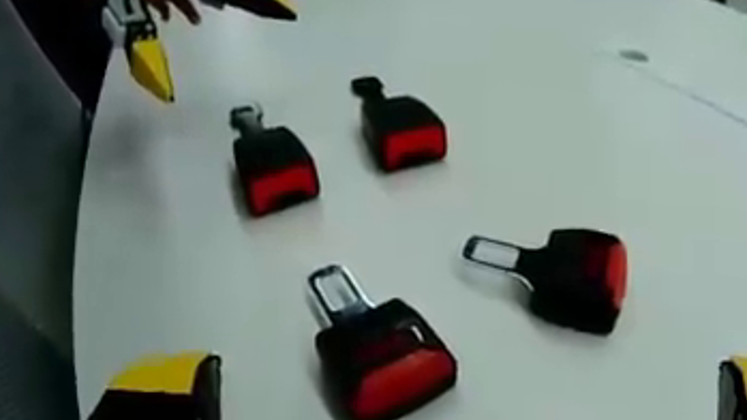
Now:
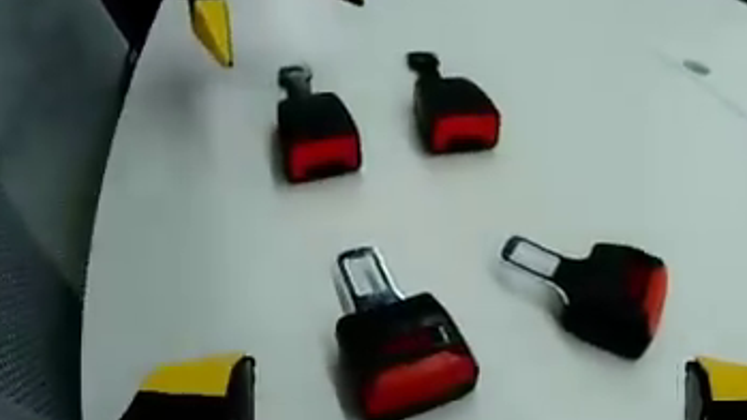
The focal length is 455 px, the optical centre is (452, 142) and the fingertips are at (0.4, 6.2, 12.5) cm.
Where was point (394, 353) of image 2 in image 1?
[373, 359]
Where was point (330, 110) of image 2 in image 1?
[283, 142]
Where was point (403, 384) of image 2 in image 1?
[386, 387]
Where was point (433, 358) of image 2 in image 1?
[411, 359]
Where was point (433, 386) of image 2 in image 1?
[415, 385]
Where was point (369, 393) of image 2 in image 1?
[355, 399]
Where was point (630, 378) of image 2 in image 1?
[604, 354]
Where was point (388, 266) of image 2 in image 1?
[357, 280]
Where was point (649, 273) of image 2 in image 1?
[607, 251]
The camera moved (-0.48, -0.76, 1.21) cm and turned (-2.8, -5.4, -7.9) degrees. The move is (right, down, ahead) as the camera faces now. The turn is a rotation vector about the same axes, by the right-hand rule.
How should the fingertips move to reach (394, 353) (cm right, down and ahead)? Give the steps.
Same point in image 1: (373, 359)
Lens distortion: large, but it mostly cancels out here
With the camera's turn undone = (373, 359) rotated by (2.8, 5.4, 7.9) degrees = (391, 320)
Shift in y = 320 - 353 = -33 px
Pixels from centre = 320 - 142 = 178 px
Depth = (focal length * move down - pixels from centre * move ahead) / shift = (455 * (-0.76) - 178 * 1.21) / (-33) = (-345.8 - 215.38) / (-33) = -561.18 / (-33) = 17.0 cm
Right of the camera: about -2.4 cm
Down from the camera: about 8.6 cm
From the fingertips = (right, down, depth) - fingertips = (-2.4, 8.6, 17.0) - (0.4, 6.2, 12.5) = (-2.8, 2.4, 4.5) cm
Between the fingers? no
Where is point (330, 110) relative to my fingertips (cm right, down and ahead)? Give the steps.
Same point in image 1: (283, 142)
Lens distortion: small
With the camera's turn undone = (283, 142) rotated by (2.8, 5.4, 7.9) degrees = (333, 100)
Shift in y = 100 - 110 = -10 px
Pixels from centre = 100 - 142 = -42 px
Depth = (focal length * move down - pixels from centre * move ahead) / shift = (455 * (-0.76) - (-42) * 1.21) / (-10) = (-345.8 - (-50.82)) / (-10) = -294.98 / (-10) = 29.5 cm
Right of the camera: about -8.2 cm
Down from the camera: about -2.1 cm
From the fingertips = (right, down, depth) - fingertips = (-8.2, -2.1, 29.5) - (0.4, 6.2, 12.5) = (-8.6, -8.3, 17.0) cm
Between the fingers? no
